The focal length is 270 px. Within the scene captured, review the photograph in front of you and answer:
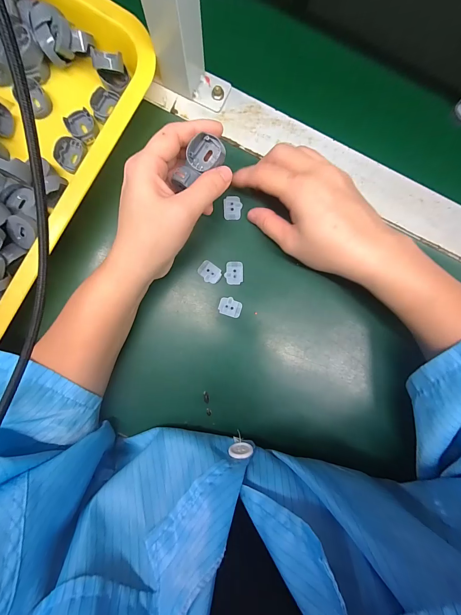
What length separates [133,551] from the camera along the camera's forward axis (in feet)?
0.579

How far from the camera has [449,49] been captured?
32.75 inches

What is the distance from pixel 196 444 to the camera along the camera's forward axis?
0.220 meters

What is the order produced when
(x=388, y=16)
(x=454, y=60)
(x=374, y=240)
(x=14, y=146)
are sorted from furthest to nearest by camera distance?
(x=388, y=16)
(x=454, y=60)
(x=14, y=146)
(x=374, y=240)

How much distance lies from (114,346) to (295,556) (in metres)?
0.188

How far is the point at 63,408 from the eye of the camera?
0.199 meters

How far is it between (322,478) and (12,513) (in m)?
0.199

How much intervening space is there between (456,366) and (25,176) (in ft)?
1.212

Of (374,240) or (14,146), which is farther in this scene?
(14,146)

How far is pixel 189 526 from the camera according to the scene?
6.91 inches

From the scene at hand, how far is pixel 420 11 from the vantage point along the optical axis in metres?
0.868

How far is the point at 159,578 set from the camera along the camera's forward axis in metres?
0.164

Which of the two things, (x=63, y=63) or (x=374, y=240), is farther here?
(x=63, y=63)

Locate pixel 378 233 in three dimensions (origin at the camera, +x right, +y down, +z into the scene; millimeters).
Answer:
(108, -54, 197)

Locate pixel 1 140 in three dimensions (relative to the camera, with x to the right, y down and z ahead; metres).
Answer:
(-0.207, -0.151, 0.242)

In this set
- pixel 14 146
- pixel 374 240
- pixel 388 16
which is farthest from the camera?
pixel 388 16

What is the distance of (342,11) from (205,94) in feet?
4.332

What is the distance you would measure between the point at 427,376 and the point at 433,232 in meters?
0.143

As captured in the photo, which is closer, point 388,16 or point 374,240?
point 374,240

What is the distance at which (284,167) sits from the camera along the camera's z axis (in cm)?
20.1

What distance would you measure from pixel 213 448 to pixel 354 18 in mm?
1548

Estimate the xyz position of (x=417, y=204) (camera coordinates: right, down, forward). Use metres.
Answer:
(0.183, -0.101, 0.262)

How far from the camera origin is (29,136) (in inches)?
5.37
